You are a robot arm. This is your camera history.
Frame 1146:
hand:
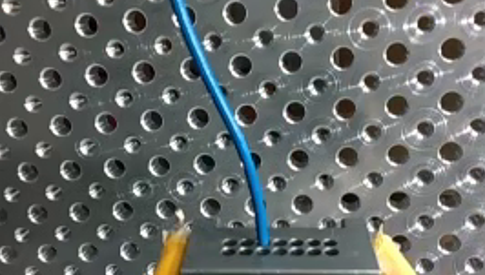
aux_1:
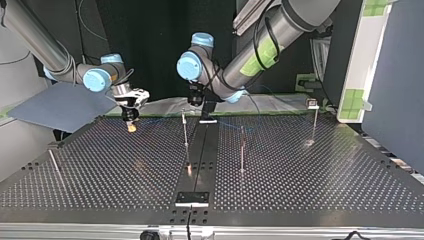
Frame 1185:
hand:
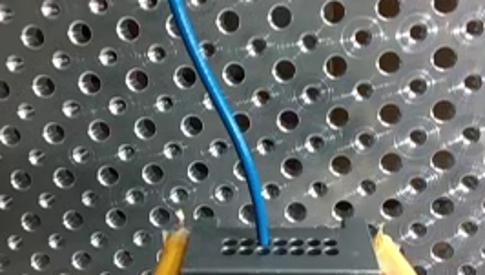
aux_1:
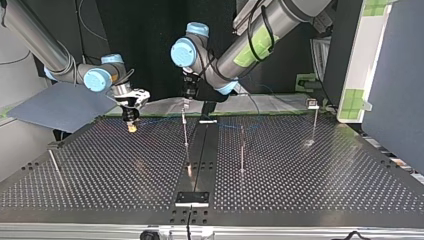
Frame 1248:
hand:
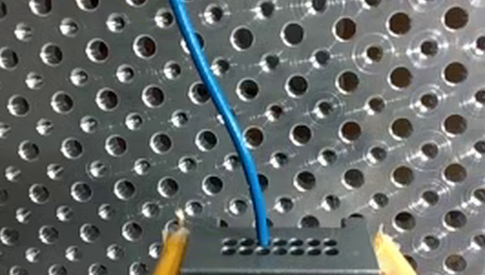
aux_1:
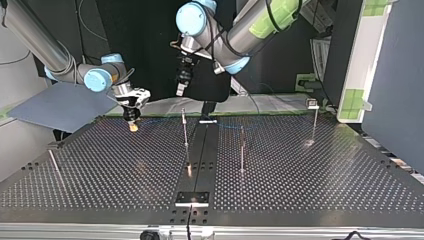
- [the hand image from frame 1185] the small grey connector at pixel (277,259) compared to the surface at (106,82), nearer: small grey connector at pixel (277,259)
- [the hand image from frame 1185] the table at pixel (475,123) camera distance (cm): 20.9
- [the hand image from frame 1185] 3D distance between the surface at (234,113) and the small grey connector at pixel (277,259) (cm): 11.9
